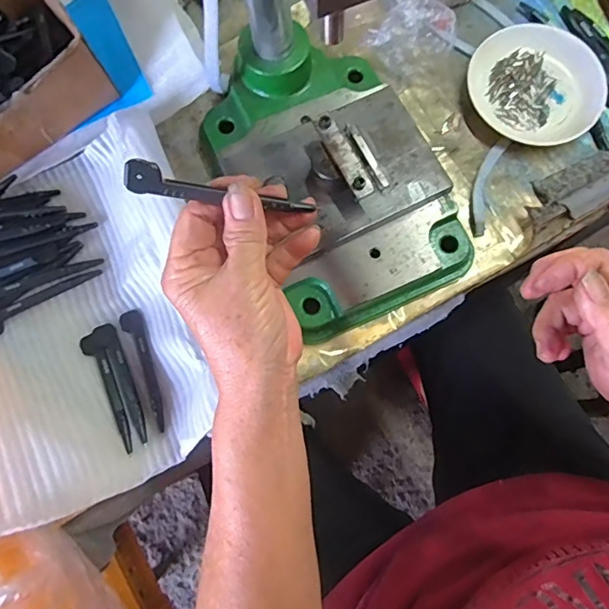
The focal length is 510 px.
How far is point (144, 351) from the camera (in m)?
0.394
